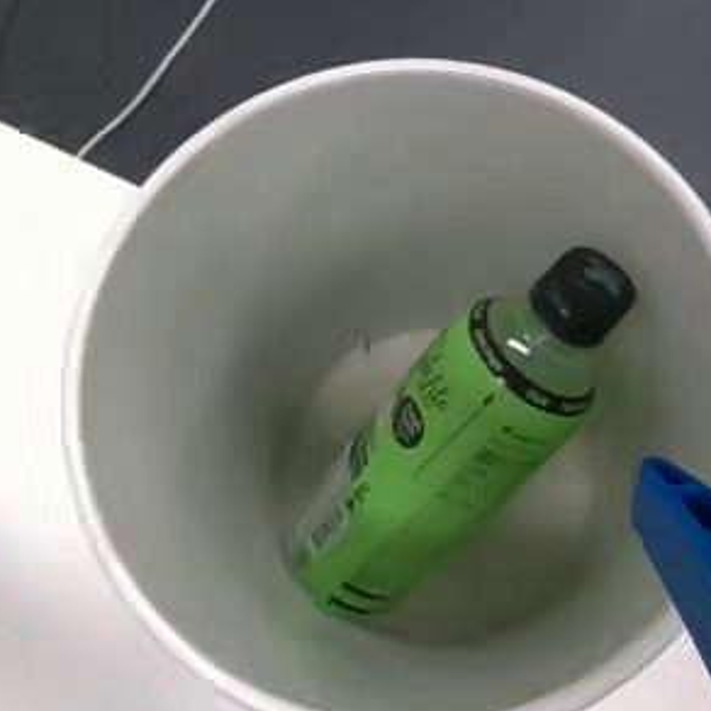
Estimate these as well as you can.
A gripper closing on the plastic bottle needs an opening of about 6.0 centimeters.
The large gray paper cup @ column 171, row 261 and the plastic bottle @ column 451, row 441 sit about 12.5 centimeters from each other.
